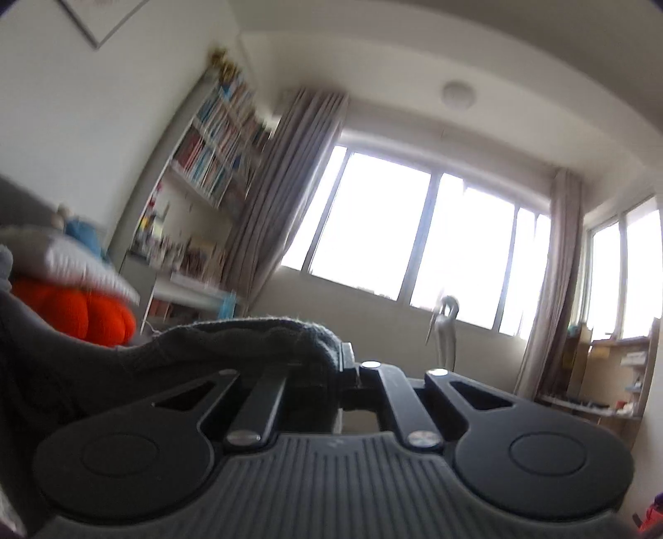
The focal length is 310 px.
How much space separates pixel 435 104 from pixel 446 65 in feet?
1.503

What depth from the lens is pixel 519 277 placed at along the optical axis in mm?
2178

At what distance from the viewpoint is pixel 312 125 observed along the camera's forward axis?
228.2 cm

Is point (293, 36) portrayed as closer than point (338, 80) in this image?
Yes

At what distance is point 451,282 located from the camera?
7.323 ft

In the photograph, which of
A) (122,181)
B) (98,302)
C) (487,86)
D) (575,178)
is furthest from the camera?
(575,178)

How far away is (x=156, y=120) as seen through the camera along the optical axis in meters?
1.220

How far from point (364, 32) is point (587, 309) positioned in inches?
105.44

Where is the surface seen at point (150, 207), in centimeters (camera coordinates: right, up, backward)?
(-91.4, 33.8, -132.0)

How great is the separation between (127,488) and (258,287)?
2.191 m

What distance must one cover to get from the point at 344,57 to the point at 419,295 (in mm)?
1885

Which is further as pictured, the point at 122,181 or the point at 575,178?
the point at 575,178

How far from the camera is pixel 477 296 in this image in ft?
7.191

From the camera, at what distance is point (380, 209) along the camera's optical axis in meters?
2.385

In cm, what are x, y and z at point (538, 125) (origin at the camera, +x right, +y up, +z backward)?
(162.5, 118.2, -181.8)

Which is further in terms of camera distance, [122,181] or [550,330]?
[550,330]

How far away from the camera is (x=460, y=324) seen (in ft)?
6.958

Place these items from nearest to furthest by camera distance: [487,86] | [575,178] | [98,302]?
[98,302]
[487,86]
[575,178]

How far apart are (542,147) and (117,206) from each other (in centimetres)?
304.7

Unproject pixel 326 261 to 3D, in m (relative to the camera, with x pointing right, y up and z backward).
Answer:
(-0.047, 0.103, -2.323)

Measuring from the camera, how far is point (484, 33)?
1.167 m

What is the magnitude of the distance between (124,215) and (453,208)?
231.1 cm

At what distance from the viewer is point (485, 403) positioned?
0.070 metres
